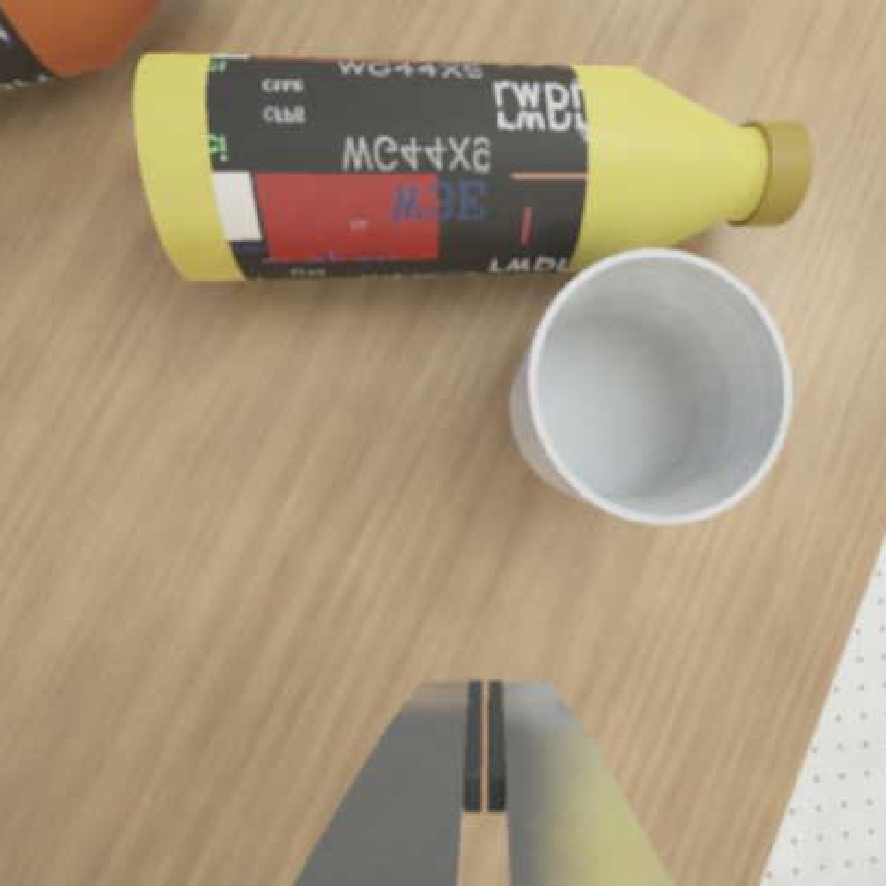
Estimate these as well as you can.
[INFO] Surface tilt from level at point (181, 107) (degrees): 4
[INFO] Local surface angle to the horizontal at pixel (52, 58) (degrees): 83
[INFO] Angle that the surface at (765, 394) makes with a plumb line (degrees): 5
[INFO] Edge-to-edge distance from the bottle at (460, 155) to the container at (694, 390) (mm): 7
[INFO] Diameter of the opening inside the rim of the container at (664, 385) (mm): 65
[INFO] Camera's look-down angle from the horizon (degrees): 85
